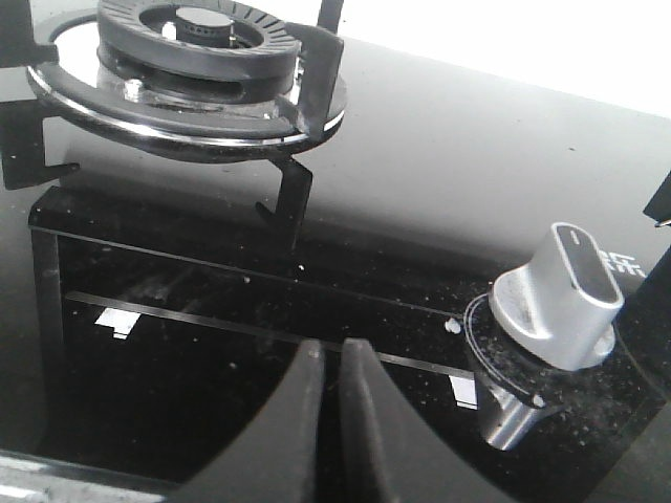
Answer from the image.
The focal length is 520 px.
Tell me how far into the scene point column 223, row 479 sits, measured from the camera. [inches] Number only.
2.5
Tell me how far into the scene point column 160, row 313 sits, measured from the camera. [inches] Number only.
6.5
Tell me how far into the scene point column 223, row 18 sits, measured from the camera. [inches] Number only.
12.3
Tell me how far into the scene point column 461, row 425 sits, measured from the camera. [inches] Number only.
6.2
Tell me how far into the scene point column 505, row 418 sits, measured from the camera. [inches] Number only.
6.4
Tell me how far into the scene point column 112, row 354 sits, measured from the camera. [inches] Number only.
5.9
